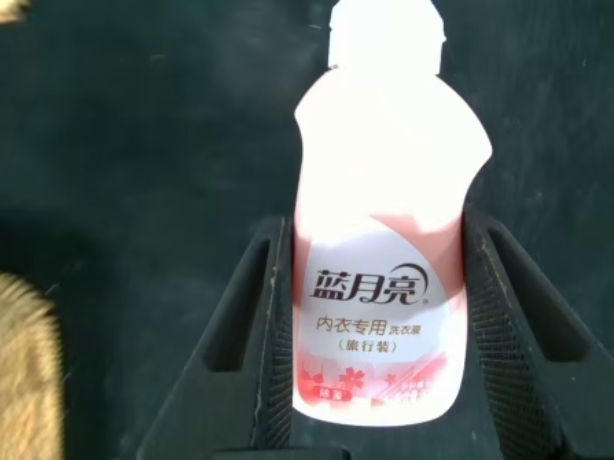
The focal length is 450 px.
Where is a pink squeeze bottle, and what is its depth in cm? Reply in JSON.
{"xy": [394, 139], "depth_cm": 10.4}
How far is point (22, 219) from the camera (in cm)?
17.4
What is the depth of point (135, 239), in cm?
17.5
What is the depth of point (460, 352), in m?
0.119
